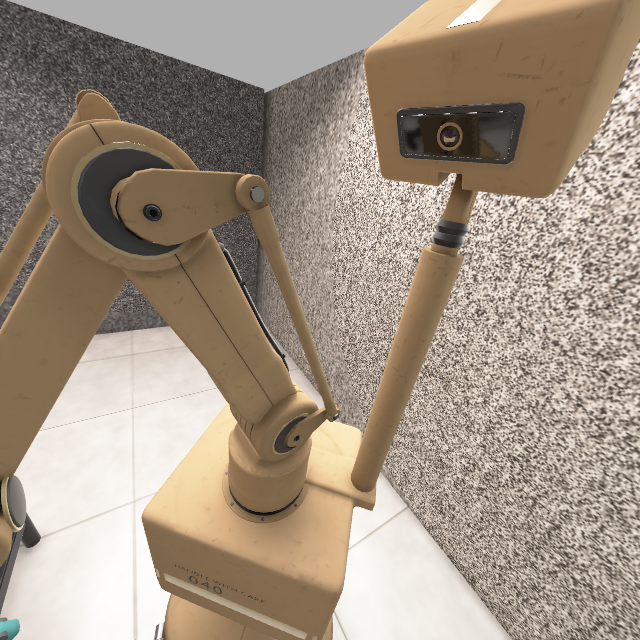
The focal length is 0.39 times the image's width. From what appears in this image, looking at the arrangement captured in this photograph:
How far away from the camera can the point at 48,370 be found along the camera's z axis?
244 mm

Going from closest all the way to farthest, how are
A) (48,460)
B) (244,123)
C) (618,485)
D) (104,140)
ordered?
(104,140) → (618,485) → (48,460) → (244,123)

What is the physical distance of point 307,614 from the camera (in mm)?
452

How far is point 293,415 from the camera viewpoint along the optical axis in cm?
40.7

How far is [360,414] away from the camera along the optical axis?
62.85 inches

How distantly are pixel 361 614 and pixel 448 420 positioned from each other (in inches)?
30.46

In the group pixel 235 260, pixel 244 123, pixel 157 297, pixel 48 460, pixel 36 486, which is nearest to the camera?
pixel 157 297

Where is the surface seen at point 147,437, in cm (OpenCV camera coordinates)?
(-94.8, 64.6, 147.9)

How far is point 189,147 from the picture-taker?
6.499ft

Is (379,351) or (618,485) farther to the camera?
(379,351)

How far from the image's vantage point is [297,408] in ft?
1.340

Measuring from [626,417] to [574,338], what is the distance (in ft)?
0.705

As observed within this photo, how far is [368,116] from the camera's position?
126.5 centimetres

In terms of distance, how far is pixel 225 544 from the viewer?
0.438 m

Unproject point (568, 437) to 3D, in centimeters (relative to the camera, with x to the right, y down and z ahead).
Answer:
(71.6, 33.9, 77.6)

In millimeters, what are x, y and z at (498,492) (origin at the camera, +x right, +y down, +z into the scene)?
(640, 618, 964)

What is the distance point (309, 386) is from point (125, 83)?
7.578ft

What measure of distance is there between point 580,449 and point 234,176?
107.9cm

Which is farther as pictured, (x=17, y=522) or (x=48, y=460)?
(x=48, y=460)

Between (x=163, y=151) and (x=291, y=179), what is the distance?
1985mm

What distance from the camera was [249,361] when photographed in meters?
0.338

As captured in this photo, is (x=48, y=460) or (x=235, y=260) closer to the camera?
(x=48, y=460)

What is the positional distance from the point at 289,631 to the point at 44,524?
122.3 cm
